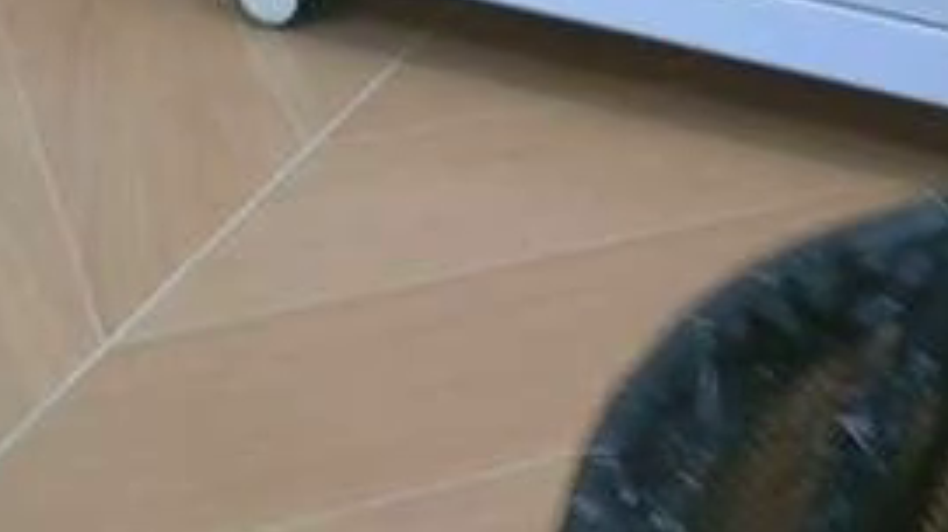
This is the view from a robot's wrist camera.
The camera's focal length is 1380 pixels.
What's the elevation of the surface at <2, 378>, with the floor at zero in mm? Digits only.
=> 0
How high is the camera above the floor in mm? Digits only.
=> 415
